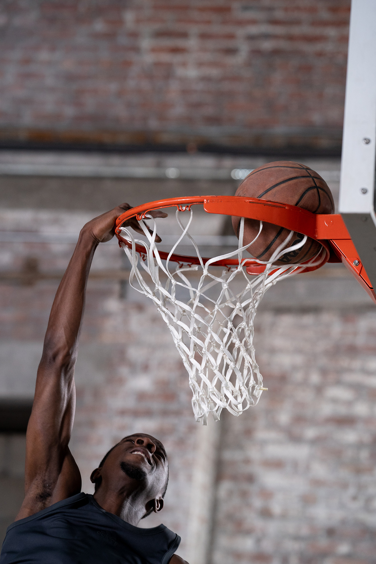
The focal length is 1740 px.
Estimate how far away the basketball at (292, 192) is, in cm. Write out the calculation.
Edge pixels: (284, 161), (284, 264)
True size ≈ 21.0 cm
Size in the image = 264 - 161 = 103 px
Depth = focal length * true size / size in the image = 1740 * 21.0 / 103 = 354.8 cm
